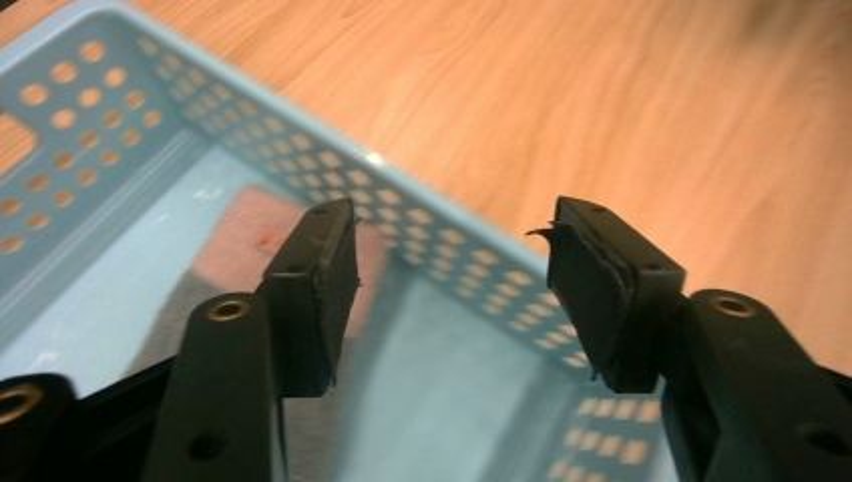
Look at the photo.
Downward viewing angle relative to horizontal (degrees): 69
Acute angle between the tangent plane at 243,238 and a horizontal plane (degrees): 2
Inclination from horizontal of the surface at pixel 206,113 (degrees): 87
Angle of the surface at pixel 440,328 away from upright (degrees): 86
